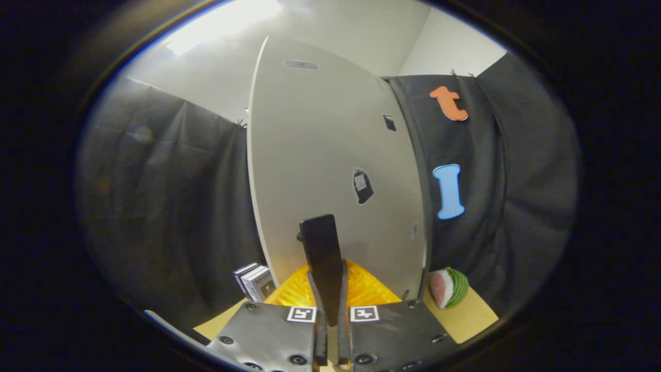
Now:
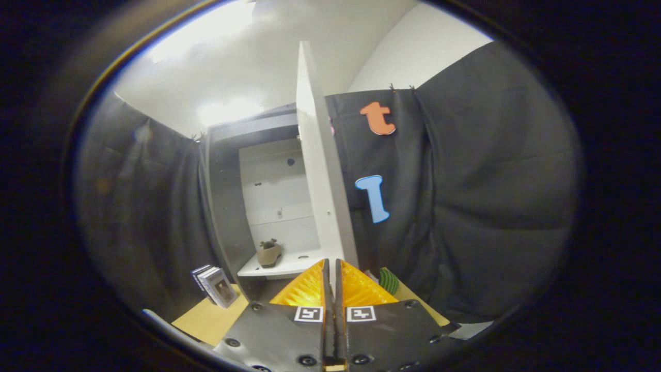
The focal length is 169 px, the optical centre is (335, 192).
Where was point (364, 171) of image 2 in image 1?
[442, 159]
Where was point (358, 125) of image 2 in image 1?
[431, 109]
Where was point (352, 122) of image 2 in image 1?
[424, 105]
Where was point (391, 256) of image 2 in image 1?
[462, 255]
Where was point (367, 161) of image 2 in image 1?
[444, 148]
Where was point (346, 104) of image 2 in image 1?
[413, 86]
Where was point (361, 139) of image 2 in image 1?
[435, 123]
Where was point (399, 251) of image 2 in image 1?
[467, 250]
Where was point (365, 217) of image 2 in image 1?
[441, 211]
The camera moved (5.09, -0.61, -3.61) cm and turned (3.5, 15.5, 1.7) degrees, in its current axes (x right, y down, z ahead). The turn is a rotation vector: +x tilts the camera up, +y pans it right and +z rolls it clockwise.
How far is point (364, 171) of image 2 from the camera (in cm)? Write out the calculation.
Same point in image 1: (442, 159)
Lens distortion: too large to triangulate
Depth by eye: about 31.7 cm
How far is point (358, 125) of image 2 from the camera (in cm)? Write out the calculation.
Same point in image 1: (431, 109)
Lens distortion: too large to triangulate
Depth by eye: about 31.9 cm
